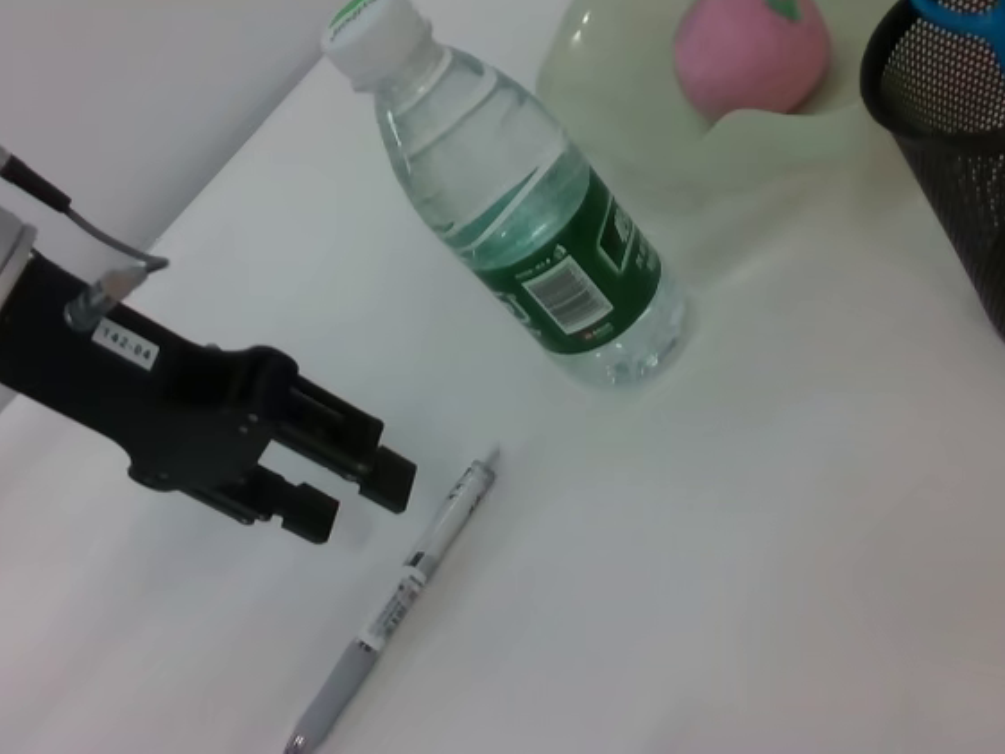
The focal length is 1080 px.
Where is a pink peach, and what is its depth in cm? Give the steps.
Pixel: (753, 42)
Edge pixels: (674, 53), (832, 32)
Size in pixels = sqrt((832 - 674)**2 + (53 - 32)**2) = 159 px
Physical size ~ 6.5 cm
Depth = focal length * physical size / size in pixels = 1080 * 6.5 / 159 = 44.2 cm
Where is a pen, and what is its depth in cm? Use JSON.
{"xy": [409, 582], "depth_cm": 42.6}
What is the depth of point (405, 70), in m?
0.350
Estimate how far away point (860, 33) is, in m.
0.480
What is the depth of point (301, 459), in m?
0.540
